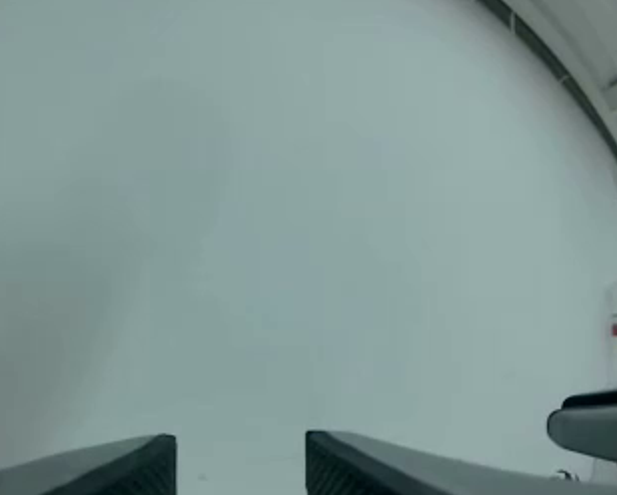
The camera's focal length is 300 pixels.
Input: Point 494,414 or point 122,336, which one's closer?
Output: point 122,336
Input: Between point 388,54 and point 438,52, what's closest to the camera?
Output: point 388,54
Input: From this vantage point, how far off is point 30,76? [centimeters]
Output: 29.9 centimeters
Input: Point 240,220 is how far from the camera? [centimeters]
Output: 39.8 centimeters
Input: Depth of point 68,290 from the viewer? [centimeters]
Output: 27.1 centimeters
